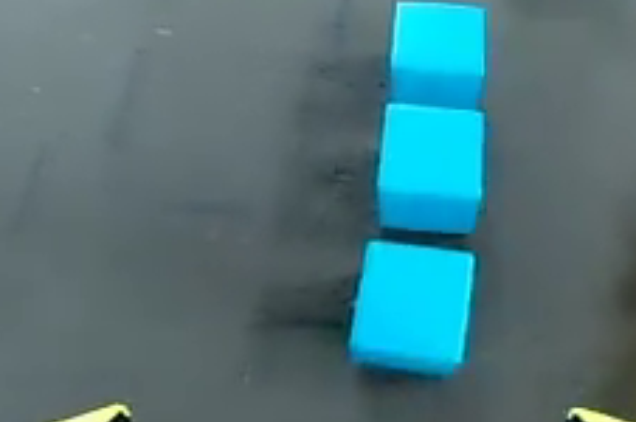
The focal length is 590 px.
depth to the blue cube at (x=415, y=299) - 0.156 meters
the blue cube at (x=415, y=299) est. width - 0.031 meters
